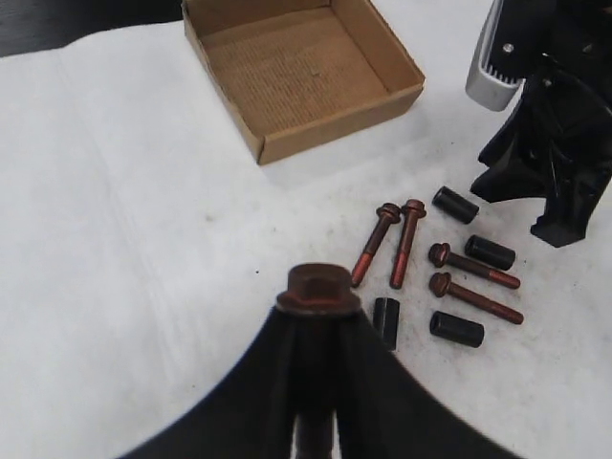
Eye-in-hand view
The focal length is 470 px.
**Question:** What distance separates the rusty bolt at column 317, row 288 from the camera? Answer in mm. Number only.
**Answer:** 104

**Question:** Give me the range from the camera to the cardboard box at column 238, row 116. Answer in mm. Number only.
**Answer:** 366

**Question:** Which lies at a shorter distance from the camera: point column 363, row 56 or point column 69, row 79?
**Answer:** point column 69, row 79

**Question:** In this picture, how far from the camera is point column 168, row 144? Answer in mm. Number only.
**Answer:** 377

**Question:** Point column 203, row 276 or point column 83, row 23, farther from camera?
**Answer:** point column 83, row 23

